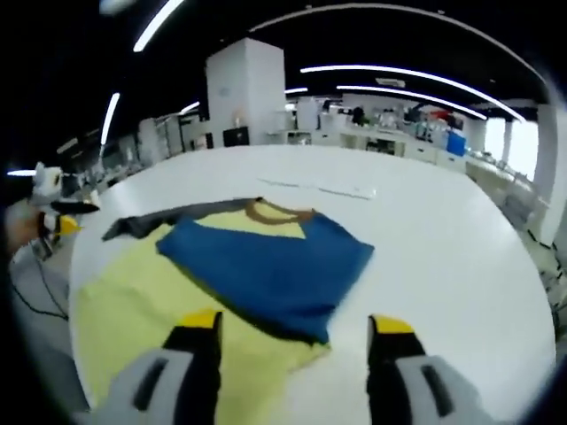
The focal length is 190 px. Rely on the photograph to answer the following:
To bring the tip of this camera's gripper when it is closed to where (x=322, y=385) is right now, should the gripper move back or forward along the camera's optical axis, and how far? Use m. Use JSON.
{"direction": "back", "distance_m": 0.027}

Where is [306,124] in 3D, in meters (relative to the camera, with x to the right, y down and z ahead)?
(0.188, -1.389, 2.217)

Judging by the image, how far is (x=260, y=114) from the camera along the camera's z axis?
265.8 centimetres

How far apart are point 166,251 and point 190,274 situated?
0.08 metres

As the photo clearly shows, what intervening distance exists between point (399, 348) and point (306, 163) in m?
0.62

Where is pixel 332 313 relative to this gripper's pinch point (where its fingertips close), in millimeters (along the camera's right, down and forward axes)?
(27, 25, 31)

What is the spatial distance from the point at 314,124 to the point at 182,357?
2.56m

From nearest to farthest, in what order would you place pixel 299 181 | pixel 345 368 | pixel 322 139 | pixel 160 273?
pixel 345 368 → pixel 160 273 → pixel 299 181 → pixel 322 139

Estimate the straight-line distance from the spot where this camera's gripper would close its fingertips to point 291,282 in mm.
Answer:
59

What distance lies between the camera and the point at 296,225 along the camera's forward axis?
0.930ft

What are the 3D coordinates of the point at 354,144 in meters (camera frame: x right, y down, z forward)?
(0.984, -1.306, 2.598)

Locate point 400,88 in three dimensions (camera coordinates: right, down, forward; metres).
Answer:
(3.322, -4.315, 3.785)

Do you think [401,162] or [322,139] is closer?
[401,162]

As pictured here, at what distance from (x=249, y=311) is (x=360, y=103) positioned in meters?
6.53

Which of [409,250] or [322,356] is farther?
[409,250]

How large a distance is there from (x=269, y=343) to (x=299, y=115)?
263.6cm

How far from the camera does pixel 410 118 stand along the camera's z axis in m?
3.94

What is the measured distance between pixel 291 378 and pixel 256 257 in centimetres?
14.5

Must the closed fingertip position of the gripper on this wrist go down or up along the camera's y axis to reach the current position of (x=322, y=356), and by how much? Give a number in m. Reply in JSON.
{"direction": "down", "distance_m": 0.048}

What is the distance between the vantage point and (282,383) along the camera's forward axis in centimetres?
10.2

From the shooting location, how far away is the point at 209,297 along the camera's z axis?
17.6 centimetres

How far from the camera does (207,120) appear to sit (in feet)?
9.49

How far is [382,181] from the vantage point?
441 millimetres

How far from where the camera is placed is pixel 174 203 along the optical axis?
1.383 ft

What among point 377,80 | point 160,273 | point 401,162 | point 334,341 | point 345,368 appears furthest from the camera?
point 377,80

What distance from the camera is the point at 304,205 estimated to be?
35.0 centimetres
